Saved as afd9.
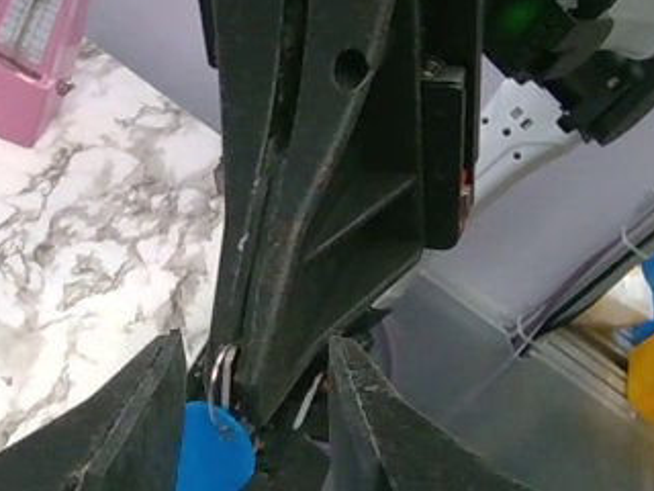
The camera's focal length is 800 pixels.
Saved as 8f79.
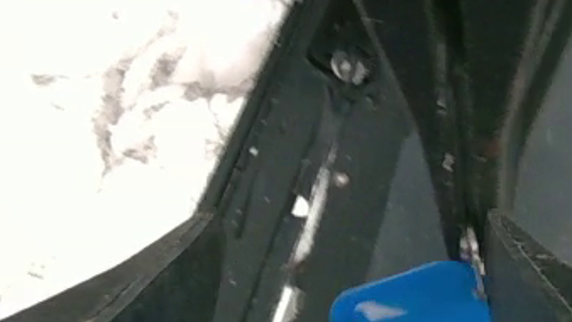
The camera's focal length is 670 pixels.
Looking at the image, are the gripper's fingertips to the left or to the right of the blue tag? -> Left
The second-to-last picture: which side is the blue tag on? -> Left
